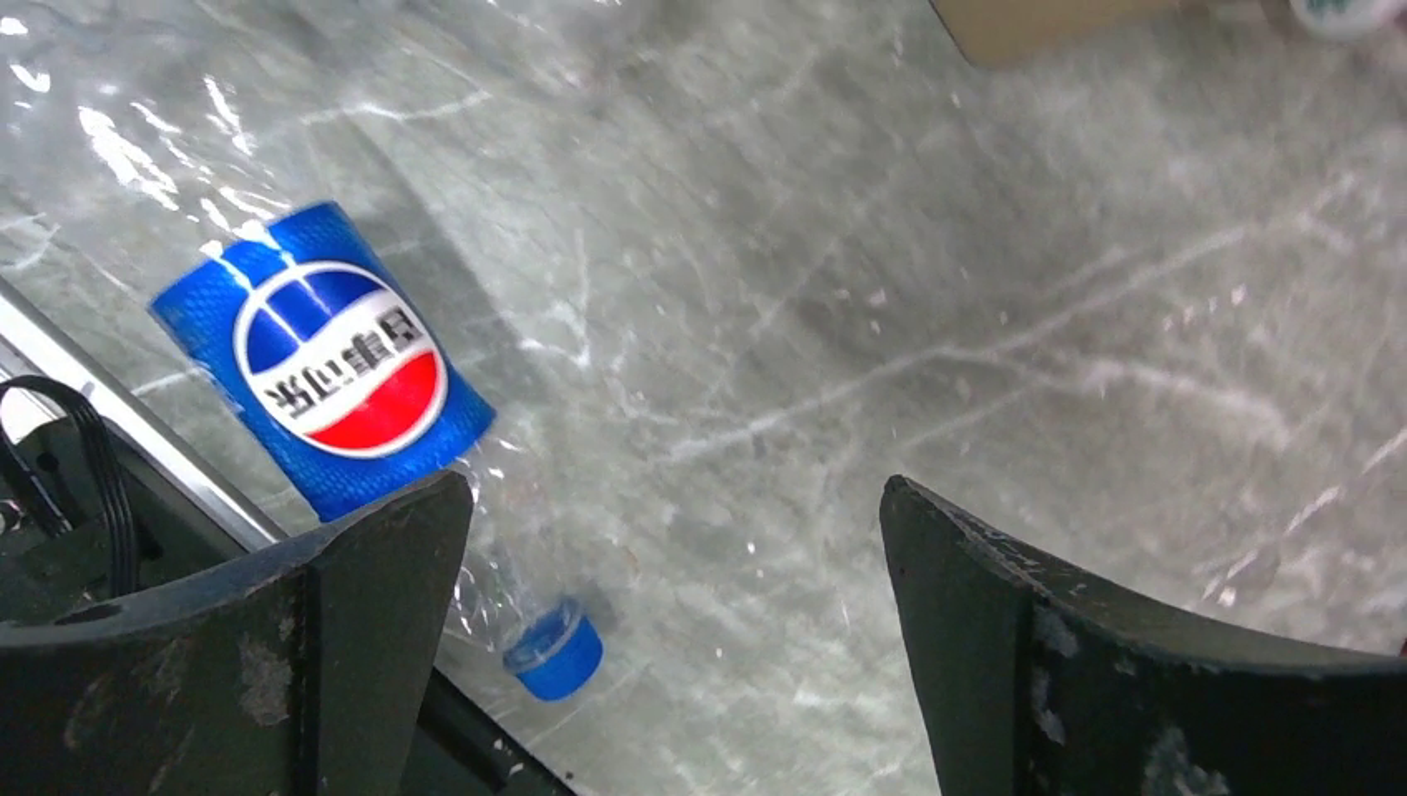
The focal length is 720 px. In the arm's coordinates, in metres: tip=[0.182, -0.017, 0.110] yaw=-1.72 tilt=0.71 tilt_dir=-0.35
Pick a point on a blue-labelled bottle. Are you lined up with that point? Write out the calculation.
Blue-labelled bottle: at (168, 158)
Spot straight below the gripper: (636, 395)
Gap right in the picture ~ -0.143 m
Gap up in the picture ~ 0.077 m
Picture right, in the arm's axes = (cos(yaw), sin(yaw)) = (cos(-1.72), sin(-1.72)) = (-0.149, -0.989)
Picture up, in the arm's axes = (-sin(yaw), cos(yaw)) = (0.989, -0.149)
Move = gap right * picture right + gap up * picture up = -0.143 * (-0.149, -0.989) + 0.077 * (0.989, -0.149) = (0.097, 0.130) m
Goal = tip + move = (0.182, -0.017) + (0.097, 0.130) = (0.279, 0.113) m
Distance to move = sqrt(0.097**2 + 0.130**2) = 0.162 m
Lined up (within 0.02 m)? 0.162 >= 0.02, so no
